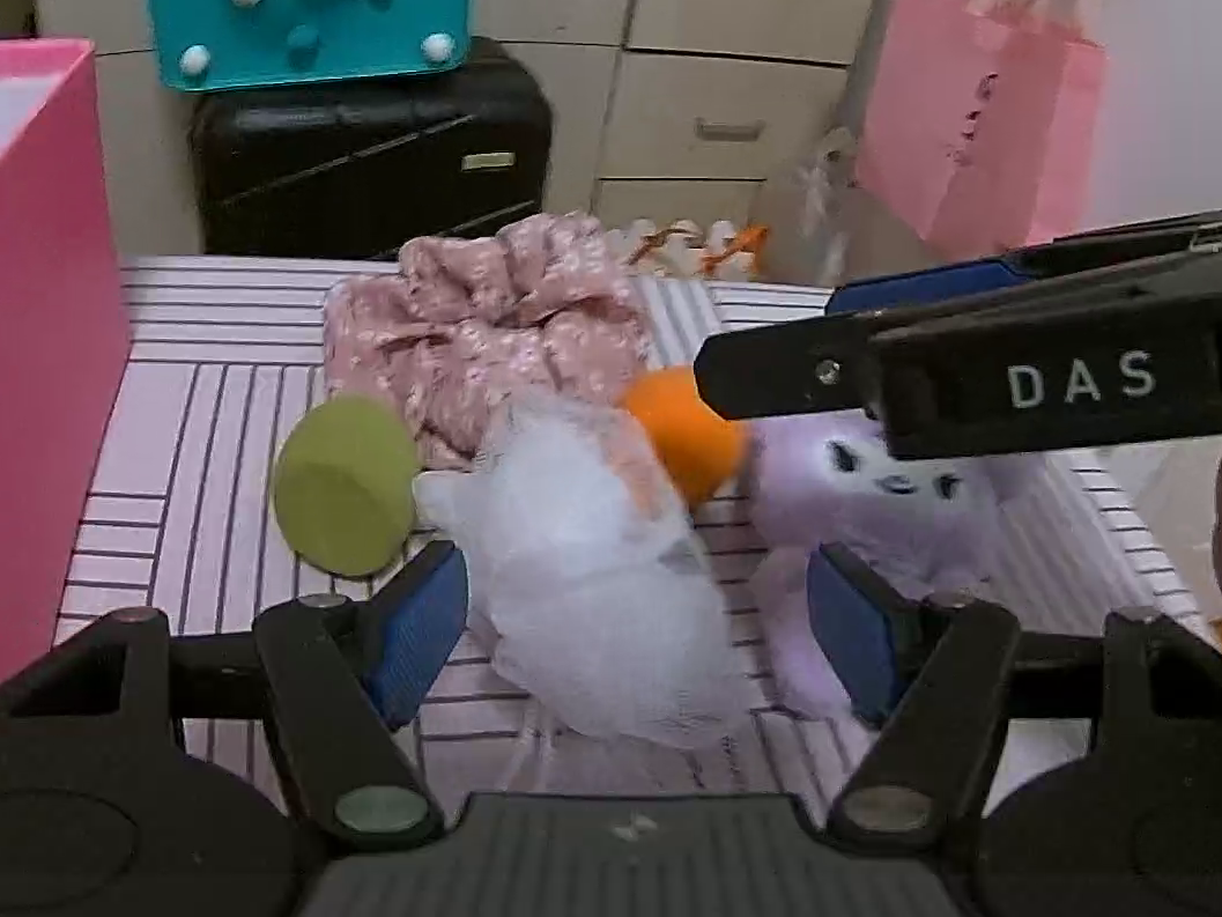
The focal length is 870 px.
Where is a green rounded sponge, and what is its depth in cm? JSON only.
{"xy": [346, 465], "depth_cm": 20.4}
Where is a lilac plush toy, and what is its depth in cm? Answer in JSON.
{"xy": [822, 475], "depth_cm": 23.7}
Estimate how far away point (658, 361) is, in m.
0.316
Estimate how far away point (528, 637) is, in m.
0.168
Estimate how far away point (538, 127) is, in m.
0.817
